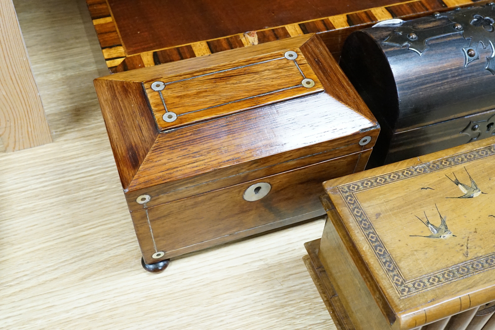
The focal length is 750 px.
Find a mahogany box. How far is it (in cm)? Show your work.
Pixel: (231, 143)
Opposite edges: (120, 176), (362, 101)
Size in pixels = √((362 - 120)² + (176 - 101)²) = 253 px
Actual size ≈ 21.5 cm
Depth = focal length × actual size / size in pixels = 750 × 21.5 / 253 = 63.7 cm
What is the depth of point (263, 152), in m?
0.617
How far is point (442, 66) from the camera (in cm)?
66.4
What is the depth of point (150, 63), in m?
0.689
